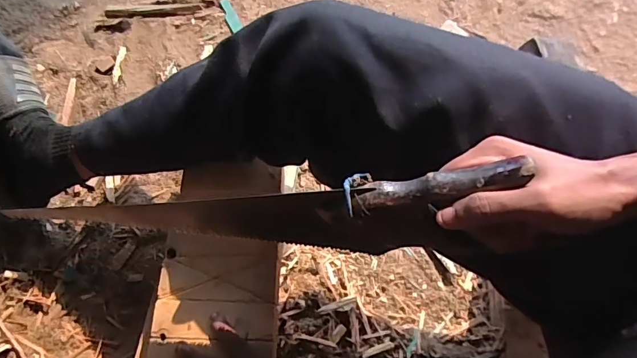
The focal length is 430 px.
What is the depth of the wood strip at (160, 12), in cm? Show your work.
Edge pixels: (103, 12), (203, 8)
Actual size ≈ 19.1 cm
Size in pixels = √((203 − 103)² + (12 − 8)²) = 100 px
Depth = focal length × actual size / size in pixels = 430 × 19.1 / 100 = 82.1 cm
